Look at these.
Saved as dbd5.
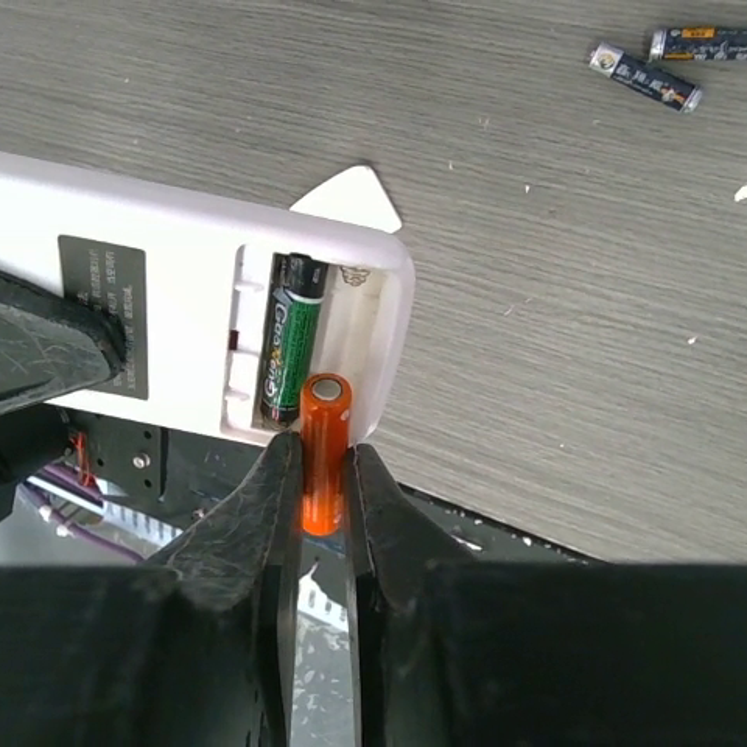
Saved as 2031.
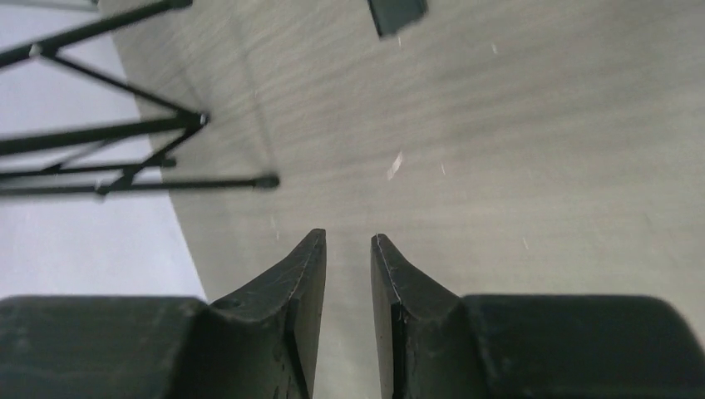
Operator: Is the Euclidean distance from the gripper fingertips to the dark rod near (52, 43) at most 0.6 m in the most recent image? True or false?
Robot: True
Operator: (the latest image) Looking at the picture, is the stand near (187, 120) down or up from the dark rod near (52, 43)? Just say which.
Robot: down
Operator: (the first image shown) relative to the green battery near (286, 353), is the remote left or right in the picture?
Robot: left
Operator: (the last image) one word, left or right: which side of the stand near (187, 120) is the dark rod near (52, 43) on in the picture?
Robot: left
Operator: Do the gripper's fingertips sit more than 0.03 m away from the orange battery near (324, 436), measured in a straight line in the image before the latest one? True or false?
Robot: False
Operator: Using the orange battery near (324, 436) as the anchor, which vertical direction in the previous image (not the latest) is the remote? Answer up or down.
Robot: up
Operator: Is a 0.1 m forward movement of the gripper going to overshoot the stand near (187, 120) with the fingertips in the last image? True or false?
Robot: False
